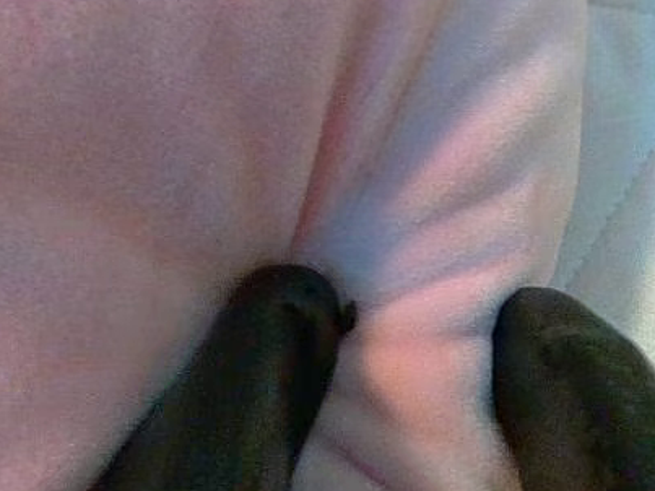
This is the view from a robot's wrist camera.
the spot at pixel x=28, y=51 vs the spot at pixel x=355, y=454, which is further away
Use a full sentence. Ranking the spot at pixel x=28, y=51 and the spot at pixel x=355, y=454 by depth, the farther comes out as the spot at pixel x=355, y=454.
The spot at pixel x=190, y=236 — depth? I need it in centimeters. Use a full sentence. The camera sees the spot at pixel x=190, y=236 at a depth of 7.8 cm.
Quick sanity check: the spot at pixel x=386, y=39 more than 18 cm out from the camera? (Y/N) N.
From this vantage point, how far off is the spot at pixel x=203, y=111? I need it in centimeters. Tell me briefly. The depth of the spot at pixel x=203, y=111 is 7.1 cm.
Can you tell how far the spot at pixel x=581, y=436 is from the camera? I need it in centimeters. Use a full sentence. From the look of it, the spot at pixel x=581, y=436 is 7.0 cm from the camera.
